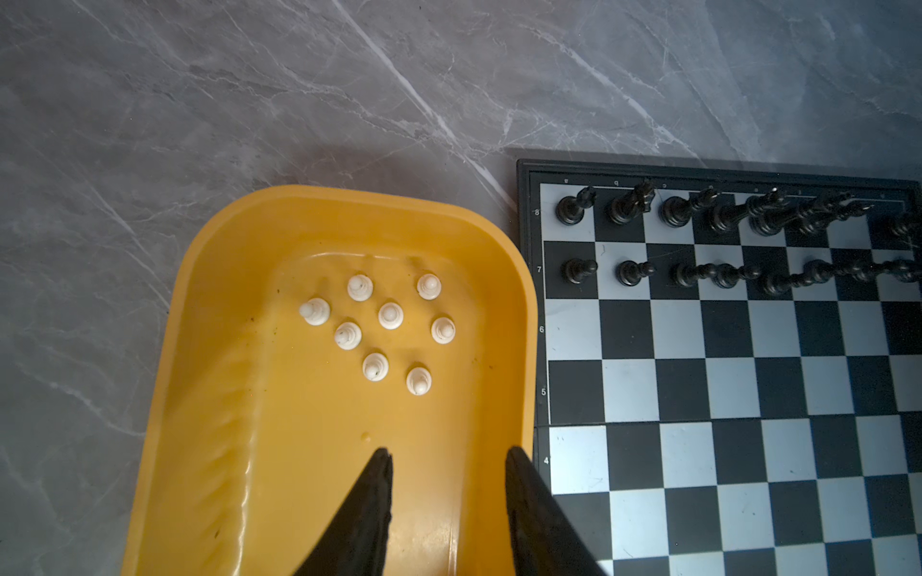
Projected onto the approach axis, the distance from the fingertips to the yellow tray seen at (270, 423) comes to 78 mm.
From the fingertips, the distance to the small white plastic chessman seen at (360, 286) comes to 128 mm.
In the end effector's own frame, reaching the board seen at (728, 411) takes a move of 181 mm to the right, 74 mm down and 87 mm forward.
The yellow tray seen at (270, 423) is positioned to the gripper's left.
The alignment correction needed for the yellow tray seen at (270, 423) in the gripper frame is 106 mm to the left and 70 mm down.
